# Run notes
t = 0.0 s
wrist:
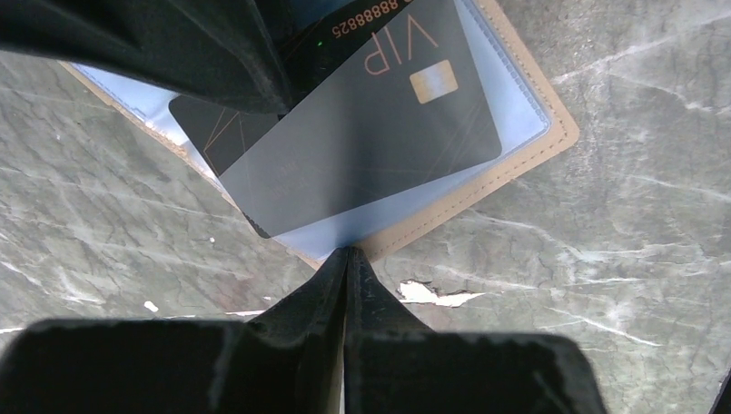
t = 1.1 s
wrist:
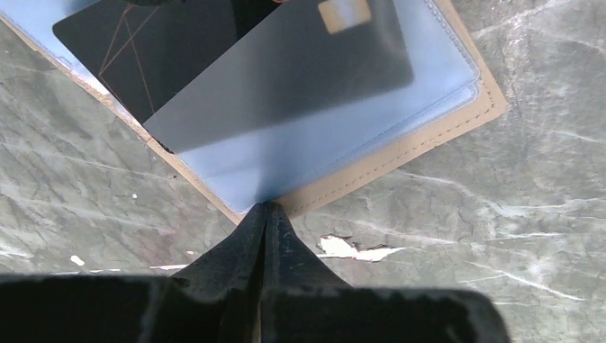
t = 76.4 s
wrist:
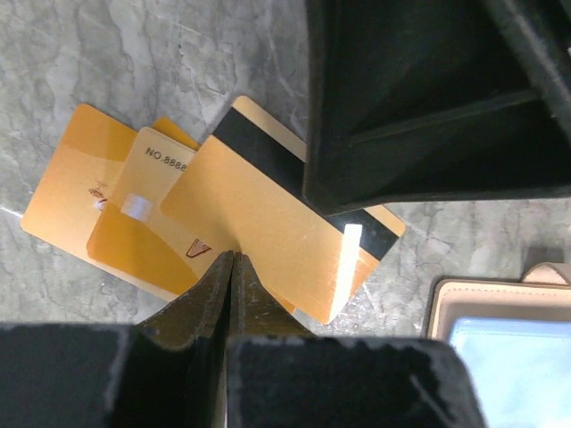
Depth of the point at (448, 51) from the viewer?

80 millimetres.

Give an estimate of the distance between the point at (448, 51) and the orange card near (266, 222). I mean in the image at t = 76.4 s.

91 millimetres.

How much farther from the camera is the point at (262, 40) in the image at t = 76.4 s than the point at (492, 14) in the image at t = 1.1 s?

35 millimetres.

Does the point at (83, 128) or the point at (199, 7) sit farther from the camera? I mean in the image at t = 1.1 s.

The point at (83, 128).

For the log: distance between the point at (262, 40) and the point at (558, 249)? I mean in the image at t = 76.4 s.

157 millimetres.

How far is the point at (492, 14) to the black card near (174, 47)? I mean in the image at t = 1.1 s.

88 millimetres.

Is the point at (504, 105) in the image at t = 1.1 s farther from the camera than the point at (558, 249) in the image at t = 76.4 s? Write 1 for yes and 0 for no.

0

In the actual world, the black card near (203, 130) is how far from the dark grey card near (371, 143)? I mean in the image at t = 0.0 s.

51 millimetres.

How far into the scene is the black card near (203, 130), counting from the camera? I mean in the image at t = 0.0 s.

119 millimetres.

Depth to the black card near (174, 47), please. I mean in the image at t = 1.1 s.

107 millimetres.

